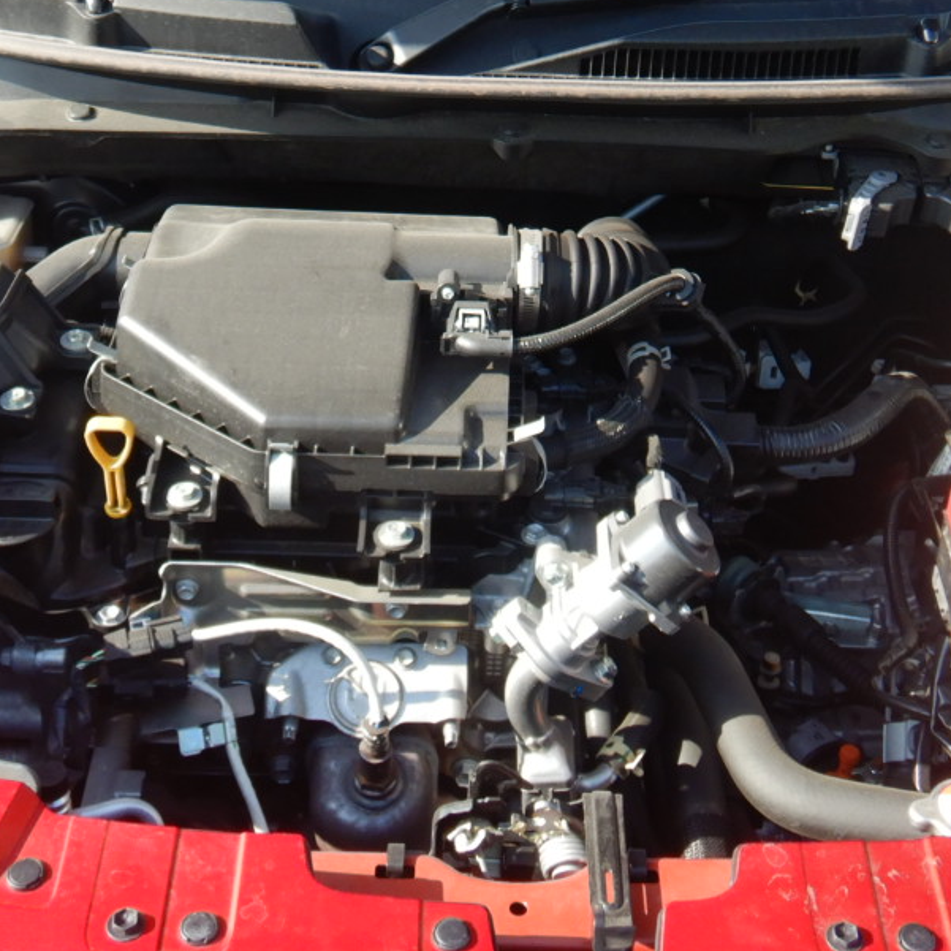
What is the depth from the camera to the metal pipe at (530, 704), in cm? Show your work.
Edges: (523, 660), (530, 749)
Physical size parallel to the image plane ≈ 5.3 cm
Size in the image = √((530 - 523)² + (749 - 660)²) = 89 px
Focal length ≈ 1760 px
Distance from the camera = focal length × physical size / size in the image = 1760 × 5.3 / 89 = 104.8 cm
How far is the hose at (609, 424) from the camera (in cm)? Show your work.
Edges: (663, 353), (552, 470)
Physical size parallel to the image plane ≈ 10.1 cm
Size in the image = √((663 - 552)² + (470 - 353)²) = 161 px
Distance from the camera = focal length × physical size / size in the image = 1760 × 10.1 / 161 = 110.4 cm
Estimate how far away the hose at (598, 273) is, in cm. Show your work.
Edges: (527, 325), (661, 251)
Physical size parallel to the image plane ≈ 10.3 cm
Size in the image = √((661 - 527)² + (325 - 251)²) = 153 px
Distance from the camera = focal length × physical size / size in the image = 1760 × 10.3 / 153 = 118.5 cm
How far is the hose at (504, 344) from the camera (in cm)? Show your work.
Edges: (441, 333), (698, 297)
Physical size parallel to the image plane ≈ 16.7 cm
Size in the image = √((698 - 441)² + (333 - 297)²) = 260 px
Distance from the camera = focal length × physical size / size in the image = 1760 × 16.7 / 260 = 113.0 cm
